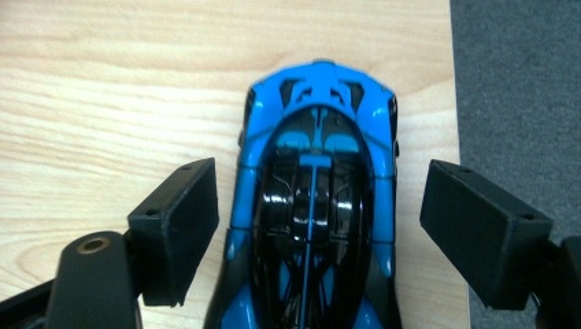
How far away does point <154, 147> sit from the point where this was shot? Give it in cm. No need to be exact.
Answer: The camera is 15cm from point <154, 147>.
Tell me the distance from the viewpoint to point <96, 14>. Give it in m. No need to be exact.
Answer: Point <96, 14> sits about 0.19m away.
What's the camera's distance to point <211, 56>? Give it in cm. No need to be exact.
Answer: Roughly 17cm.
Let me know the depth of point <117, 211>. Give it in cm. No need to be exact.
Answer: Somewhere near 14cm.
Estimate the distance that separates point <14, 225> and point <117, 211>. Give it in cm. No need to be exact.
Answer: About 5cm.
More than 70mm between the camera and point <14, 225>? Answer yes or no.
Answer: Yes.
